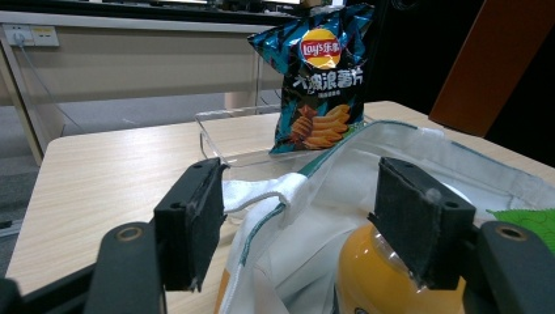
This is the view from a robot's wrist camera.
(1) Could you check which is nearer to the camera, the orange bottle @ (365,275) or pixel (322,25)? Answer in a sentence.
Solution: Comparing how far the orange bottle @ (365,275) and pixel (322,25) are from the camera, the nearer is the orange bottle @ (365,275).
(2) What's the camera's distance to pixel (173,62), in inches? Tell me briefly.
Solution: The scene depth at pixel (173,62) is 59.6 in.
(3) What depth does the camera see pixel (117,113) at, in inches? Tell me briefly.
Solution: The camera sees pixel (117,113) at a depth of 81.8 in.
